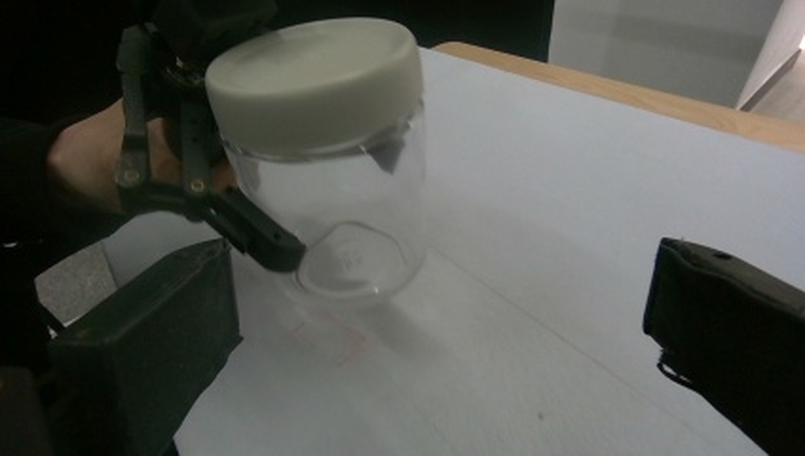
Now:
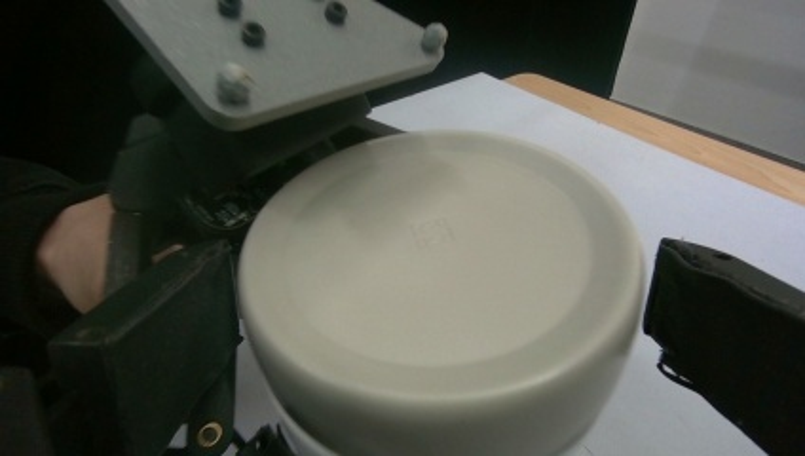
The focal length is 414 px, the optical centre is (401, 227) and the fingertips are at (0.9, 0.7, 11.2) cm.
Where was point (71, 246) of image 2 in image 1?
[76, 145]
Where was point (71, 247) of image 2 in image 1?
[76, 146]
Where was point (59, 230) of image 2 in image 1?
[63, 142]
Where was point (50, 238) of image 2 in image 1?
[56, 148]
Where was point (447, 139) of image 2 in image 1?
[331, 24]
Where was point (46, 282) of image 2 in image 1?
[57, 178]
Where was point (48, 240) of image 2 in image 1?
[55, 150]
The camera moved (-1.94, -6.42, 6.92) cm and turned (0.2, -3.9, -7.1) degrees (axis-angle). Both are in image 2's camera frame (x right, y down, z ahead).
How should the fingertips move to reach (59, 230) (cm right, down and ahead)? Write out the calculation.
Same point in image 1: (63, 142)
Lens distortion: small
Without the rotation = (63, 142) rotated by (-0.2, 3.9, 7.1) degrees = (120, 110)
Disparity in y = 110 - 230 = -120 px
Pixels from centre = 110 - 227 = -117 px
Depth = (focal length * move down - pixels from centre * move ahead) / disparity = (414 * (-6.42) - (-117) * 6.92) / (-120) = (-2657.88 - (-809.64)) / (-120) = -1848.24 / (-120) = 15.4 cm
Right of the camera: about -12.9 cm
Down from the camera: about 0.1 cm
Offset = (right, down, depth) - fingertips = (-12.9, 0.1, 15.4) - (0.9, 0.7, 11.2) = (-13.8, -0.6, 4.2) cm
Between the fingers? no
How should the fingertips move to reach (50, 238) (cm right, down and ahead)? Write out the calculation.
Same point in image 1: (56, 148)
Lens distortion: small
Without the rotation = (56, 148) rotated by (-0.2, 3.9, 7.1) degrees = (113, 115)
Disparity in y = 115 - 238 = -123 px
Pixels from centre = 115 - 227 = -112 px
Depth = (focal length * move down - pixels from centre * move ahead) / disparity = (414 * (-6.42) - (-112) * 6.92) / (-123) = (-2657.88 - (-775.04)) / (-123) = -1882.84 / (-123) = 15.3 cm
Right of the camera = (x - centre x) * depth / focal length = (50 - 401) * 15.3 / 414 = -13.0 cm
Down from the camera = (y - centre y) * depth / focal length = (238 - 227) * 15.3 / 414 = 0.4 cm
Offset = (right, down, depth) - fingertips = (-13.0, 0.4, 15.3) - (0.9, 0.7, 11.2) = (-13.9, -0.3, 4.1) cm
Between the fingers? no
